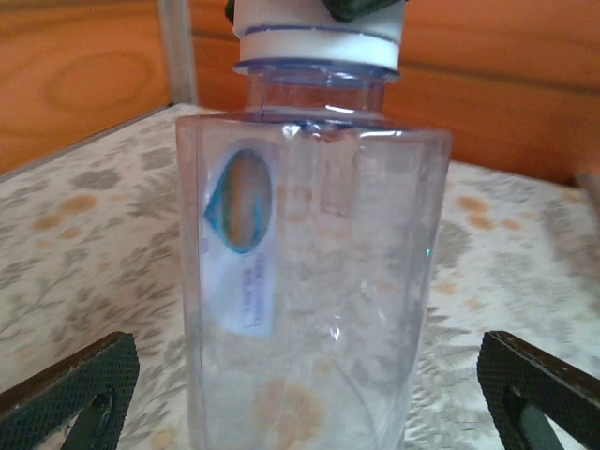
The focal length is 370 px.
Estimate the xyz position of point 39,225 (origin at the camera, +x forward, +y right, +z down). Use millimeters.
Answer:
(389, -280, 1)

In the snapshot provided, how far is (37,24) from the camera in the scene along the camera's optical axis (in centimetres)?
48.9

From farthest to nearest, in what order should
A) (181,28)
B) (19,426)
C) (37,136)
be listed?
(181,28) > (37,136) > (19,426)

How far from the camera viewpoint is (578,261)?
393mm

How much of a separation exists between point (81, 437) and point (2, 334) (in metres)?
0.274

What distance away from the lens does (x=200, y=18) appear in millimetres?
672

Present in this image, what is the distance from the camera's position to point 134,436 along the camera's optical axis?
226mm

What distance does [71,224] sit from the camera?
1.293 ft

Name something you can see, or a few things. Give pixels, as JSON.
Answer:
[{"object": "slim bottle", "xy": [315, 282]}]

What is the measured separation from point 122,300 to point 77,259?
79 mm

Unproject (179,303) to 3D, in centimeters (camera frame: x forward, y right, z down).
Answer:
(31.5, -10.4, 6.8)

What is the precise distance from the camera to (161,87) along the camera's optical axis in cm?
73.4

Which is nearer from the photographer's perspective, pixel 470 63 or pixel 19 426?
pixel 19 426

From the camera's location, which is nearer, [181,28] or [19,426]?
[19,426]

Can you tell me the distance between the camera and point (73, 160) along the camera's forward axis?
1.670 feet

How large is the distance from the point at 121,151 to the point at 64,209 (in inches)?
6.12

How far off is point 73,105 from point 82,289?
1.274ft

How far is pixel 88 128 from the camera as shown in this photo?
607 mm
